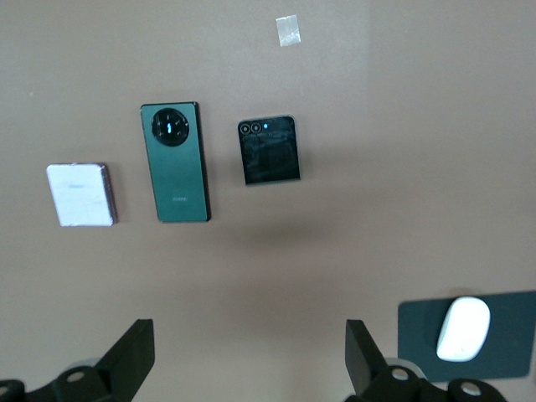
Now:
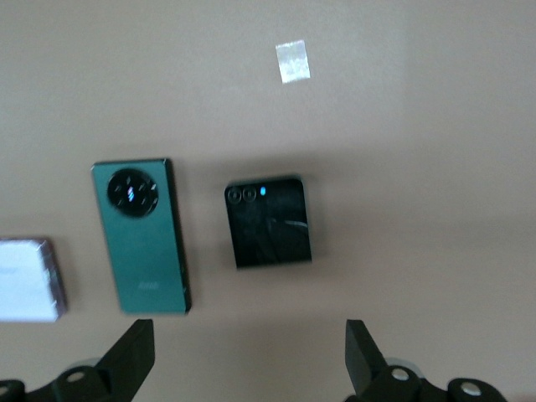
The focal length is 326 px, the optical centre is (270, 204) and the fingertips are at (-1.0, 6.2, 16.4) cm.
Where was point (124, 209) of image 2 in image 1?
[163, 139]
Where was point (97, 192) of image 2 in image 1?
[143, 127]
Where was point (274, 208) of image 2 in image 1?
[273, 138]
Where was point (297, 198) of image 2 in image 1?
[290, 132]
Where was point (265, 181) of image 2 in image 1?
[267, 118]
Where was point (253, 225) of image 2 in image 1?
[257, 151]
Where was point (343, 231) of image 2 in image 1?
[324, 158]
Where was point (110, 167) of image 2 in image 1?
[154, 107]
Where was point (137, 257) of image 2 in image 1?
[172, 177]
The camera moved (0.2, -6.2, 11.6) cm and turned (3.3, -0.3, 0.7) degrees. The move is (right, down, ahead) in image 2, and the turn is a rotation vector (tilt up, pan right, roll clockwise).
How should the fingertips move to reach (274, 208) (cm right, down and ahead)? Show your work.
Match in image 1: (273, 138)
Lens distortion: small
With the camera's turn undone = (273, 138) rotated by (-3.3, 0.3, -0.7) degrees = (274, 157)
Shift in y = 157 − 208 = -51 px
Pixels from centre = 157 − 204 = -47 px
Depth = (focal length × move down − pixels from centre × move ahead) ÷ shift = (326 × (-6.2) − (-47) × 11.6) ÷ (-51) = (-2021.2 − (-545.2)) ÷ (-51) = -1476 ÷ (-51) = 28.9 cm
Right of the camera = (x − centre x) × depth ÷ focal length = (274 − 270) × 28.9 ÷ 326 = 0.4 cm
Down from the camera = (y − centre y) × depth ÷ focal length = (208 − 204) × 28.9 ÷ 326 = 0.4 cm
From the fingertips = (right, down, depth) − fingertips = (0.4, 0.4, 28.9) − (-1.0, 6.2, 16.4) = (1.4, -5.8, 12.5) cm
Between the fingers? no
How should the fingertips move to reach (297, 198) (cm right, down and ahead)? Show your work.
Match in image 1: (290, 132)
Lens distortion: small
With the camera's turn undone = (290, 132) rotated by (-3.3, 0.3, -0.7) degrees = (291, 151)
Shift in y = 151 − 198 = -47 px
Pixels from centre = 151 − 204 = -53 px
Depth = (focal length × move down − pixels from centre × move ahead) ÷ shift = (326 × (-6.2) − (-53) × 11.6) ÷ (-47) = (-2021.2 − (-614.8)) ÷ (-47) = -1406.4 ÷ (-47) = 29.9 cm
Right of the camera = (x − centre x) × depth ÷ focal length = (297 − 270) × 29.9 ÷ 326 = 2.5 cm
Down from the camera = (y − centre y) × depth ÷ focal length = (198 − 204) × 29.9 ÷ 326 = -0.6 cm
From the fingertips = (right, down, depth) − fingertips = (2.5, -0.6, 29.9) − (-1.0, 6.2, 16.4) = (3.5, -6.8, 13.5) cm
Between the fingers? no
